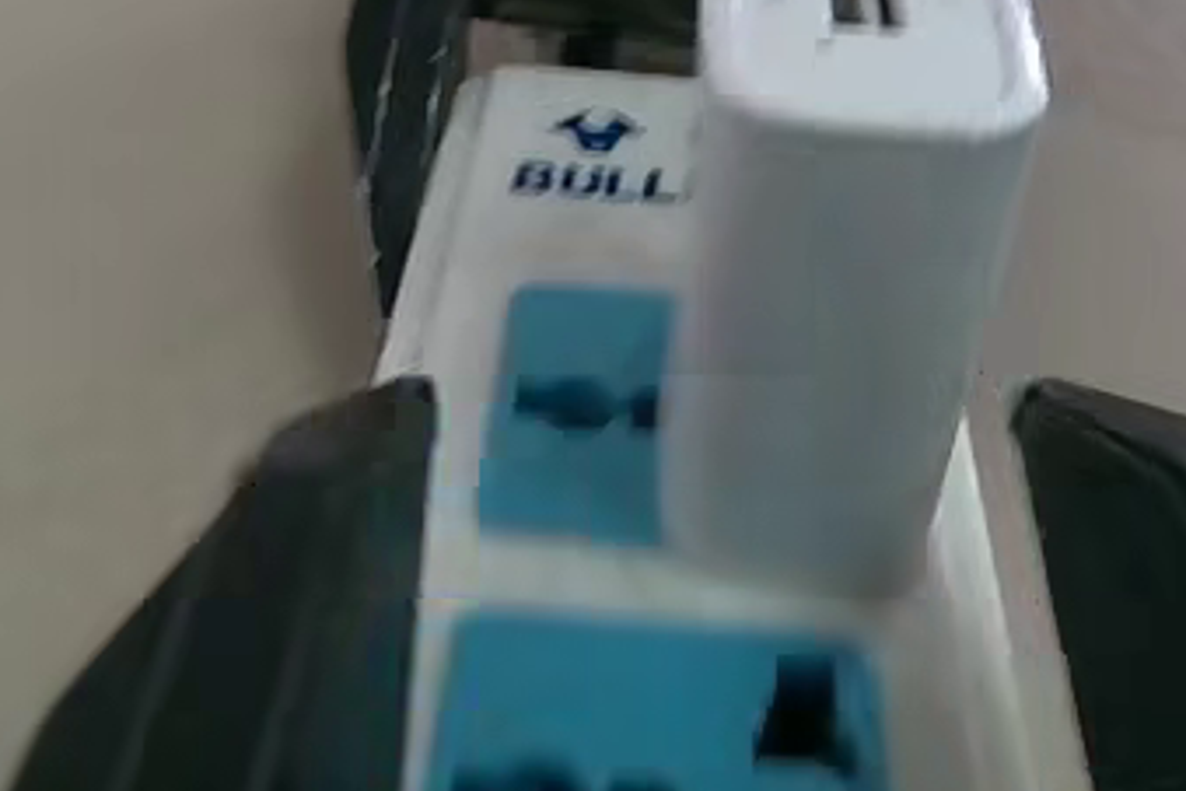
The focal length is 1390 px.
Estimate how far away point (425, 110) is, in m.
0.176
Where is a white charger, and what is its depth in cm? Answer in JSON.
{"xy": [848, 215], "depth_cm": 9.6}
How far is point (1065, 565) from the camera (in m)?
0.100
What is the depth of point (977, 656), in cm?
11.4
